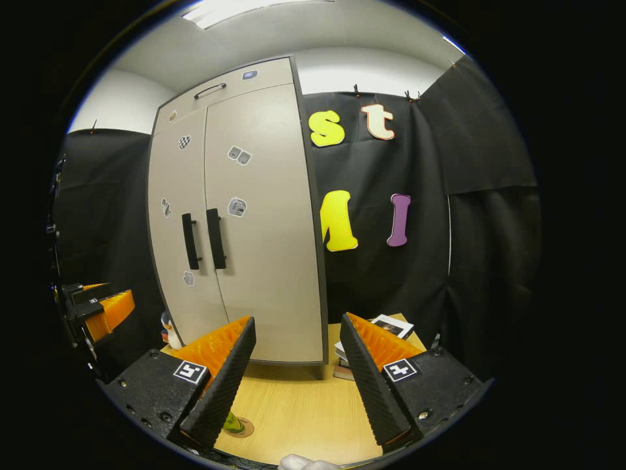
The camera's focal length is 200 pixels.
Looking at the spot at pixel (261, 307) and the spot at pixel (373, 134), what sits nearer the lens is the spot at pixel (261, 307).
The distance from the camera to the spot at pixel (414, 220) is 95 cm.
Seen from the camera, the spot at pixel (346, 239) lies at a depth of 96 cm.
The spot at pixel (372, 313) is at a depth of 100 cm.
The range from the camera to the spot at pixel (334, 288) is 99 cm.
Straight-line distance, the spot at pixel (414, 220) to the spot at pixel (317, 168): 59 cm.
